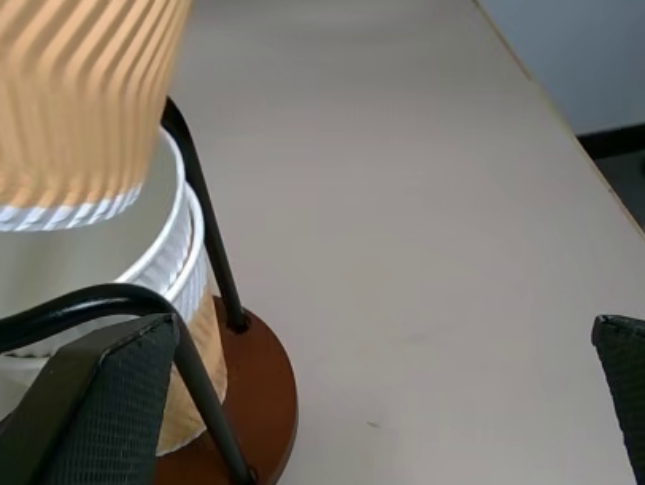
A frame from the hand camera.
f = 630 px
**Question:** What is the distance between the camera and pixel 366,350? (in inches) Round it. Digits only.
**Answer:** 10

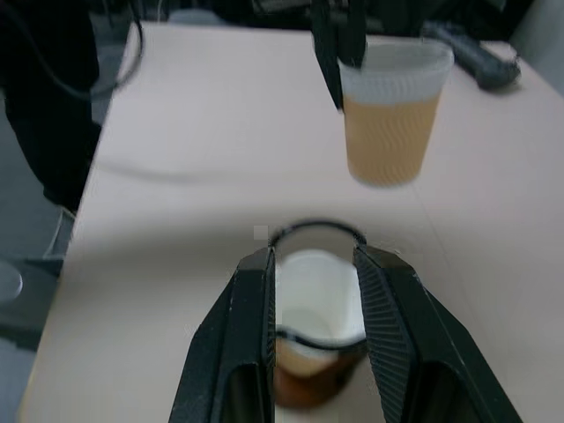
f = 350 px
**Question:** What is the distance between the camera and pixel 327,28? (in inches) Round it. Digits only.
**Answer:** 8

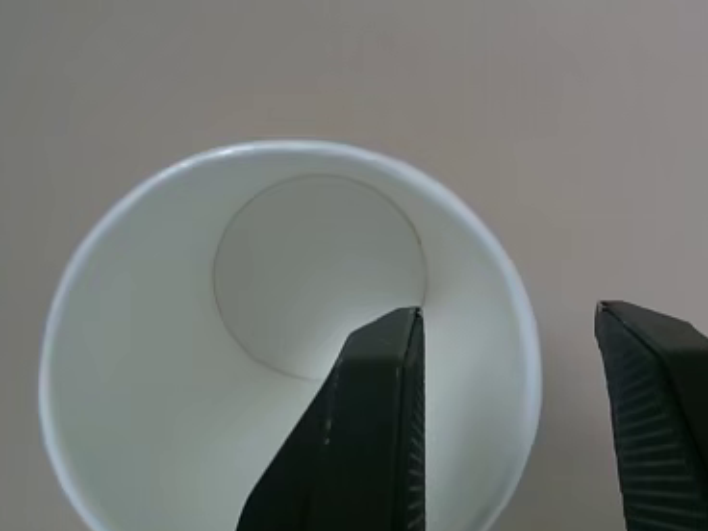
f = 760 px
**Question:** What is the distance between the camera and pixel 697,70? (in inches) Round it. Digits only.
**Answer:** 7

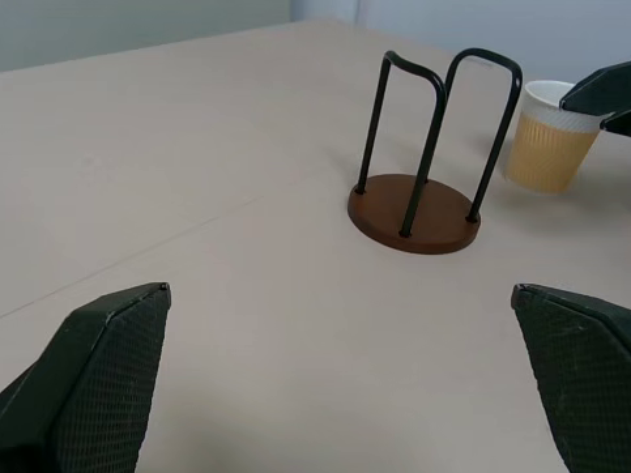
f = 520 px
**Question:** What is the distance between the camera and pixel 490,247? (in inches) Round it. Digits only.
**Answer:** 15

